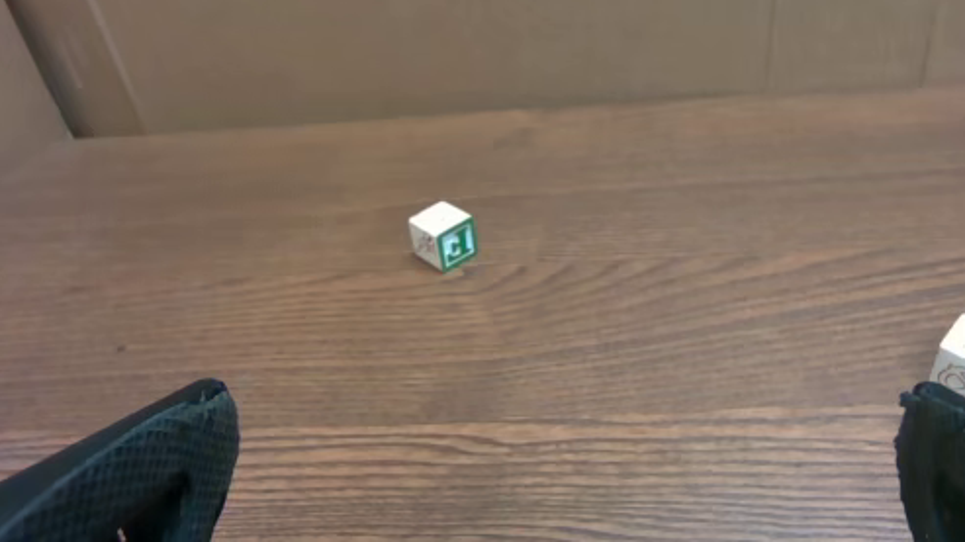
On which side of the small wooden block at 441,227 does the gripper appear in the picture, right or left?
Right.
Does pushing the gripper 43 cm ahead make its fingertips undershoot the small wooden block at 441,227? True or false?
False.
